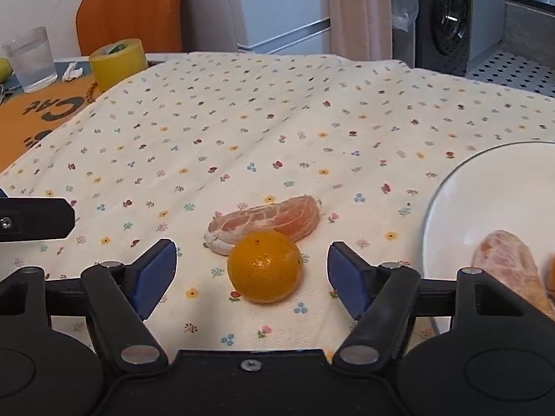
<question>In image terms, which way, right or left, should the gripper shift to go from the yellow tape roll at (119,61) over to the peeled pomelo segment at (294,217)?
(A) right
(B) left</question>
<answer>A</answer>
<question>After rotating the image 180 degrees, would the peeled pomelo segment at (294,217) be shown lower than the yellow tape roll at (119,61)?
(A) no
(B) yes</question>
<answer>A</answer>
<question>Suppose a bug flipped the camera feed horizontally. Would the yellow tape roll at (119,61) then show up to the left or right of the orange at (263,266)?
(A) right
(B) left</question>
<answer>A</answer>
<question>If the yellow tape roll at (119,61) and the orange at (263,266) were towed in a line straight toward the camera, would the yellow tape roll at (119,61) be in front?
(A) no
(B) yes</question>
<answer>A</answer>
